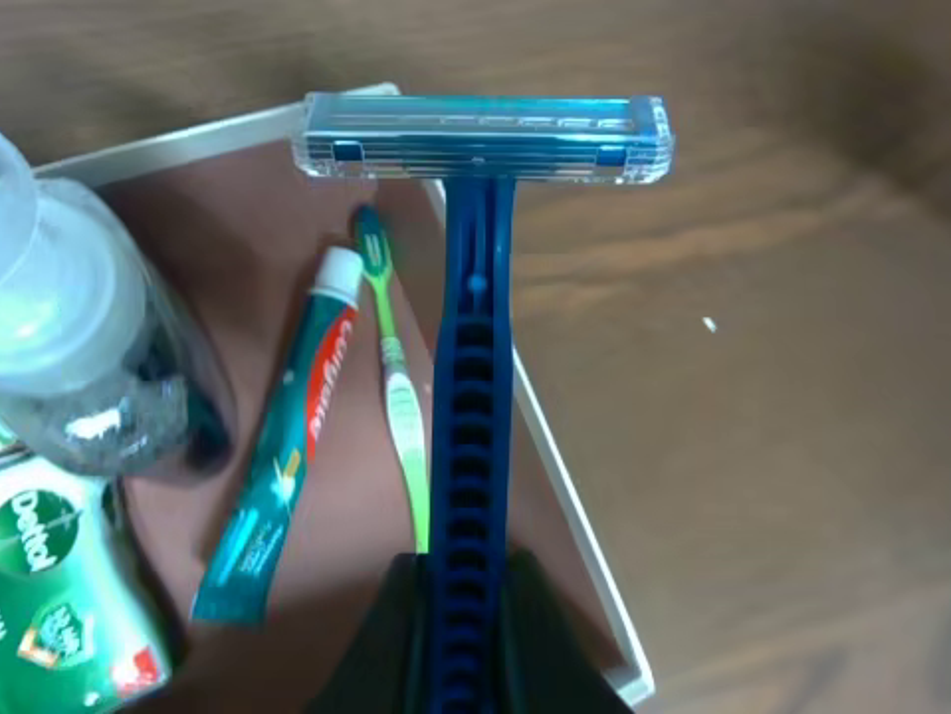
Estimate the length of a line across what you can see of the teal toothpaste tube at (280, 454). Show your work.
Actual size ≈ 14.4 cm
Edge pixels: (225, 622), (348, 251)
Apparent size = √((348 − 225)² + (622 − 251)²) = 391 px
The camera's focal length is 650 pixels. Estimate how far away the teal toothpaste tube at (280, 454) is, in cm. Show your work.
Distance from the camera = focal length × actual size ÷ apparent size = 650 × 14.4 ÷ 391 = 23.9 cm
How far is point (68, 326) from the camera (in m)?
0.13
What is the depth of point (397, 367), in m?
0.27
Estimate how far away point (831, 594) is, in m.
0.28
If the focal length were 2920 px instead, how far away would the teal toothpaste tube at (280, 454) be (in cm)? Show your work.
Distance from the camera = focal length × actual size ÷ apparent size = 2920 × 14.4 ÷ 391 = 107.5 cm
